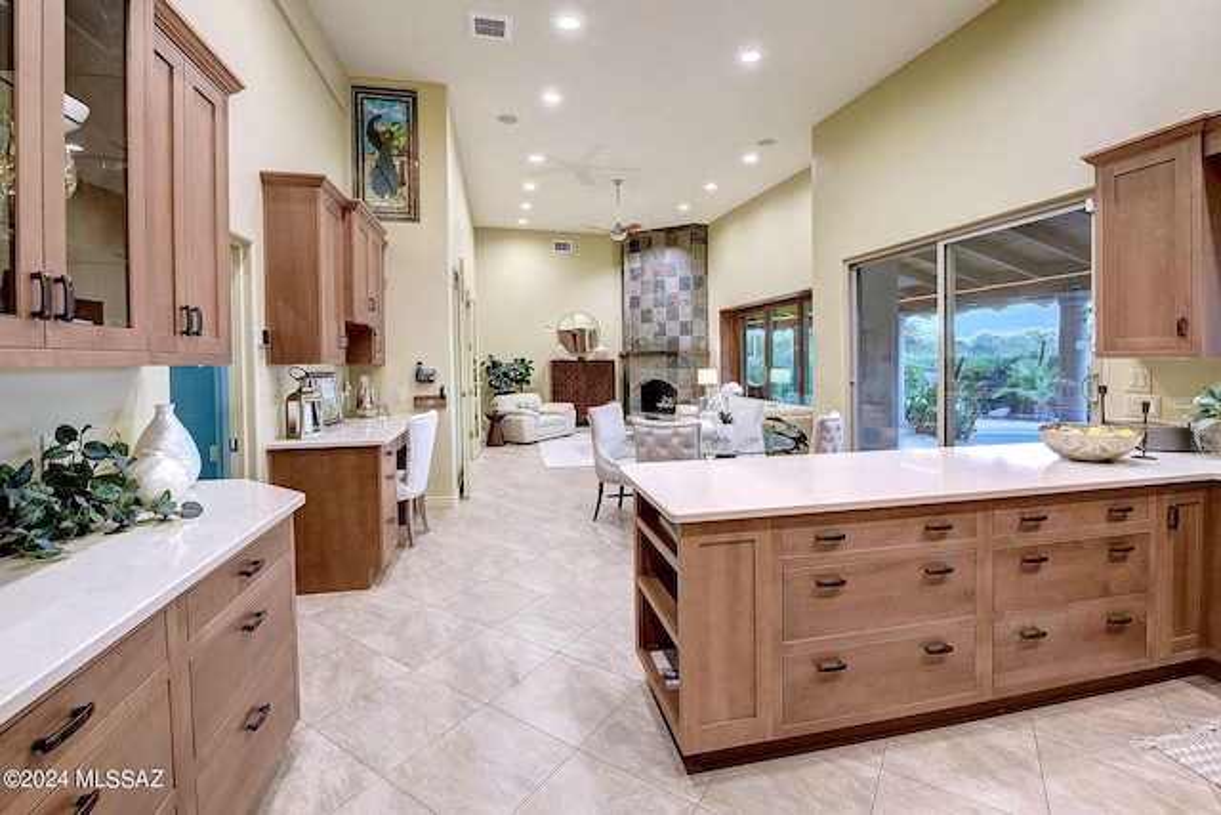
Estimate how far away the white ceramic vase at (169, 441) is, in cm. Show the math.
Endpoints: (135, 443), (201, 474)
Physical size ≈ 24.0 cm
Size in pixels = √((201 - 135)² + (474 - 443)²) = 73 px
Focal length ≈ 560 px
Distance from the camera = focal length · physical size / size in pixels = 560 · 24.0 / 73 = 184.1 cm
